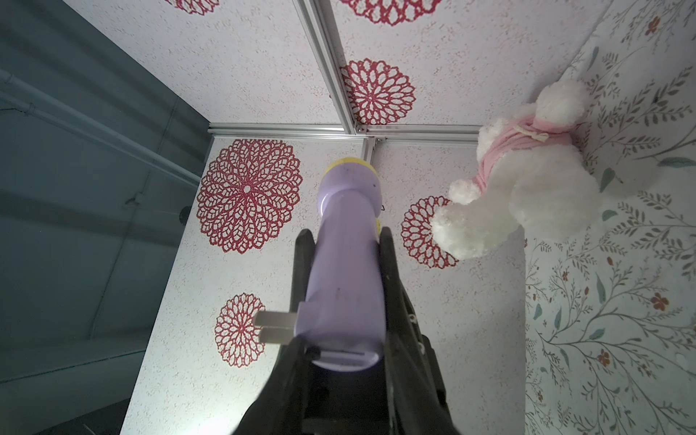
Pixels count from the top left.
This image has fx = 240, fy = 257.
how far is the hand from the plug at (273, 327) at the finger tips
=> It's 3.2 cm.
